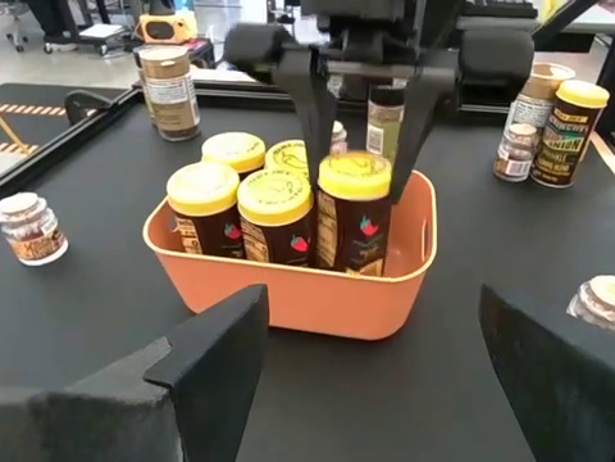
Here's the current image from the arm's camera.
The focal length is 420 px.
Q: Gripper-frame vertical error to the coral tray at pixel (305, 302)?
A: 8.4 centimeters down.
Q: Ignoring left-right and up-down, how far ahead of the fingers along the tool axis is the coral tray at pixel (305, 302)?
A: About 15.4 centimeters.
